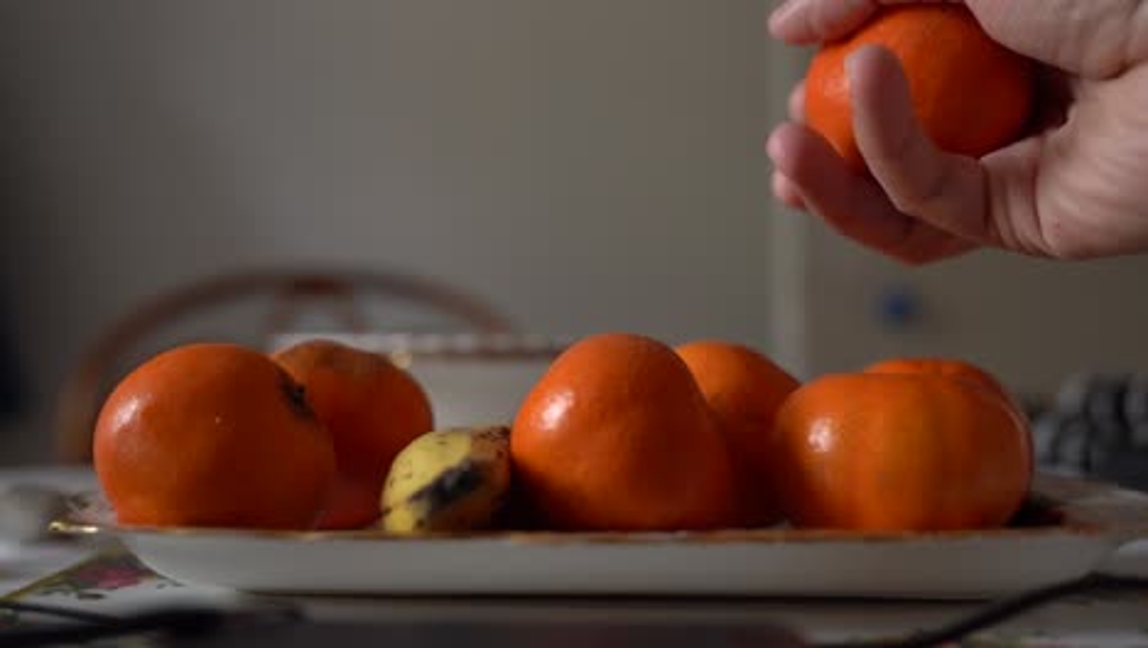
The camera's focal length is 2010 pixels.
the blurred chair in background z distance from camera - 1.8 meters
